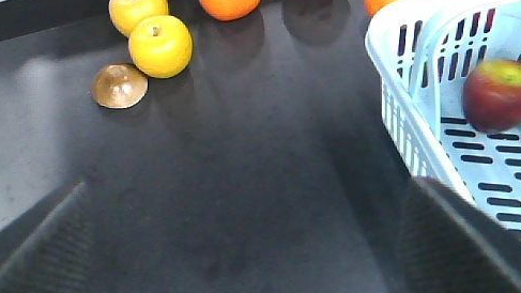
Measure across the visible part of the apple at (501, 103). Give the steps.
Actual size ≈ 7.5 cm
Opposite edges: (501, 58), (501, 130)
Size in the image = 130 − 58 = 72 px
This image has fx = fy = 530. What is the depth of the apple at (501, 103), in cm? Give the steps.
Distance from the camera = focal length × actual size / size in the image = 530 × 7.5 / 72 = 55.2 cm
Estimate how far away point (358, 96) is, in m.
0.65
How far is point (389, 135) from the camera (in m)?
0.60
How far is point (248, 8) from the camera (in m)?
0.73
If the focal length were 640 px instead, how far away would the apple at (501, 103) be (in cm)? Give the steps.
Distance from the camera = focal length × actual size / size in the image = 640 × 7.5 / 72 = 66.7 cm
